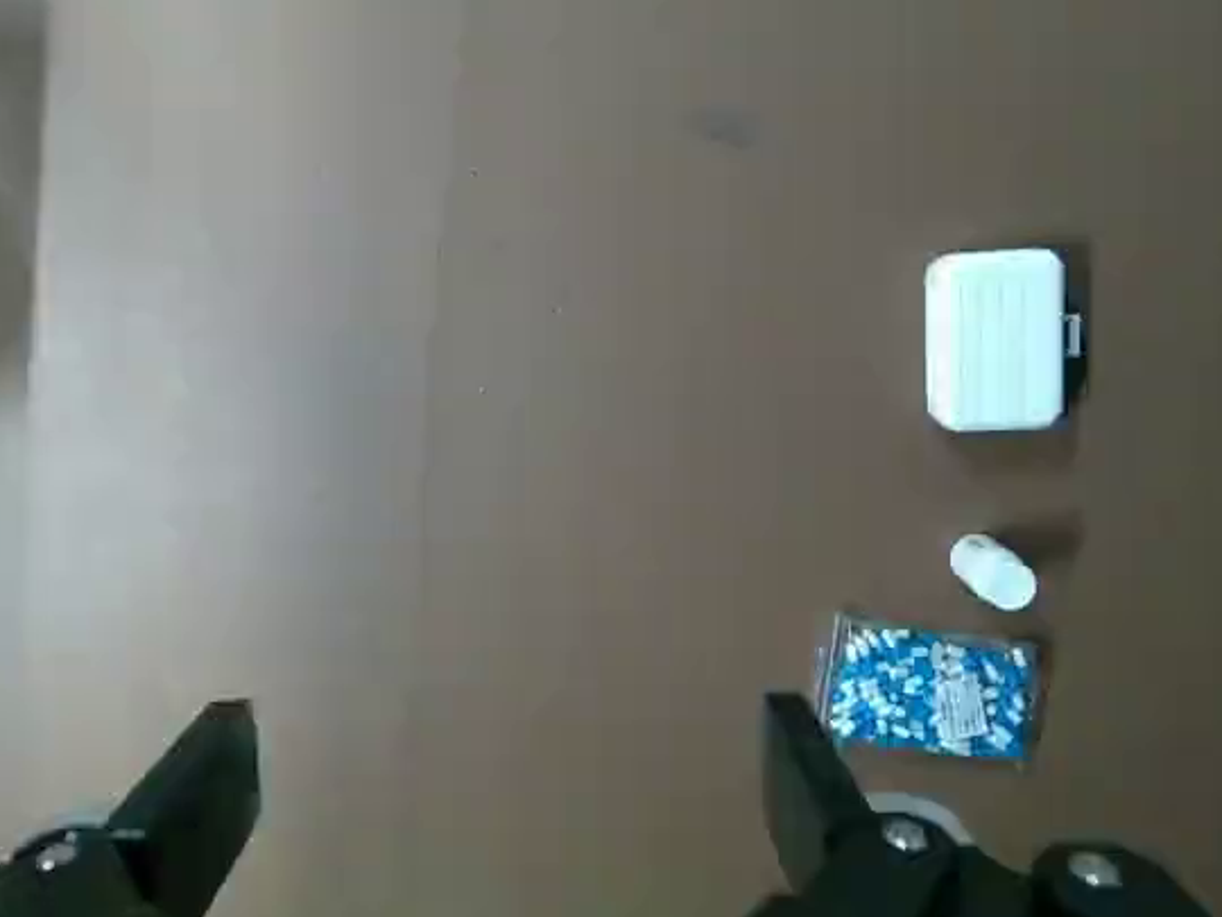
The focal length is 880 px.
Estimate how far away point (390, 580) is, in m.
0.603
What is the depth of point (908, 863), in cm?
9.2
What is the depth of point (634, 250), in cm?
56.3
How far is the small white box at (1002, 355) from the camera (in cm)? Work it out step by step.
Actual span ≈ 10.5 cm
Endpoints: (1002, 252), (1002, 429)
Span in pixels = 429 − 252 = 177 px
Distance = focal length × actual span ÷ span in pixels = 880 × 10.5 ÷ 177 = 52.2 cm
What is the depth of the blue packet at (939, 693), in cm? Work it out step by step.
Actual span ≈ 14.3 cm
Endpoints: (821, 675), (1038, 708)
Span in pixels = √((1038 − 821)² + (708 − 675)²) = 219 px
Distance = focal length × actual span ÷ span in pixels = 880 × 14.3 ÷ 219 = 57.5 cm
